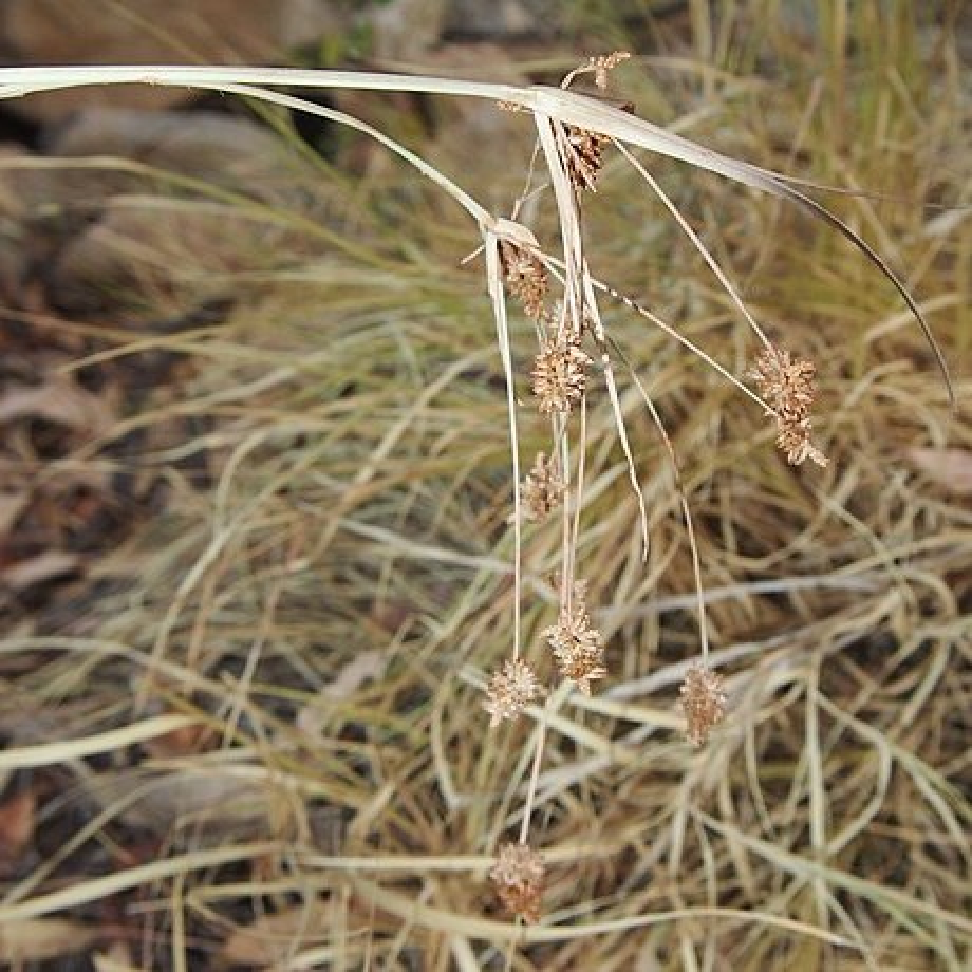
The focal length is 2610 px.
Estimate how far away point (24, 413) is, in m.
1.347
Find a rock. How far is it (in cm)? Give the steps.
Location: (178, 142)
Edge pixels: (53, 132), (292, 159)
Span in the image = √((292 − 53)² + (159 − 132)²) = 241 px
Physical span ≈ 14.0 cm
Distance from the camera = focal length × physical span / span in the image = 2610 × 14.0 / 241 = 151.6 cm
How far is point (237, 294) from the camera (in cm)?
129.1
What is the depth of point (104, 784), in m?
1.073
